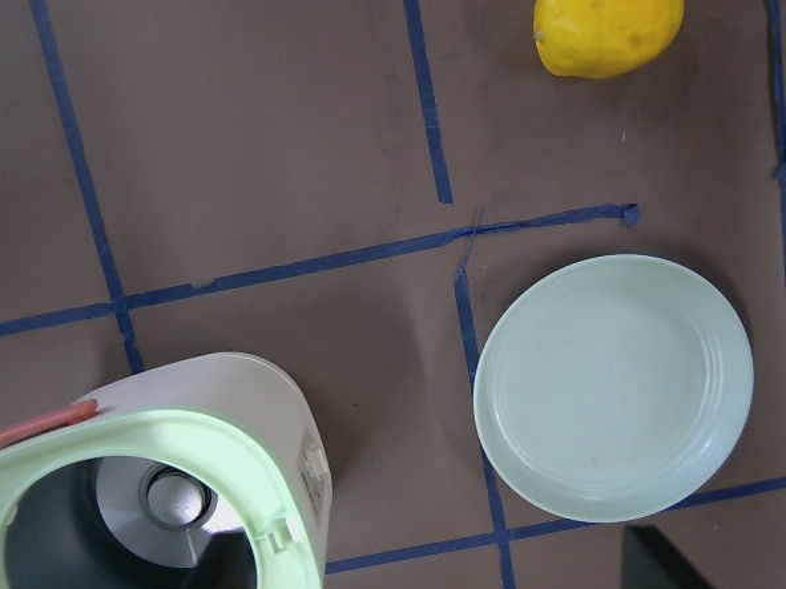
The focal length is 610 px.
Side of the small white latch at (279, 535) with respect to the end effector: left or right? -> left
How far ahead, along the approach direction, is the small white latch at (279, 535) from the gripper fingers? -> about 13 cm
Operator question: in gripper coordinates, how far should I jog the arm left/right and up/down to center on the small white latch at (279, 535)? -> 6 cm left, then 6 cm down
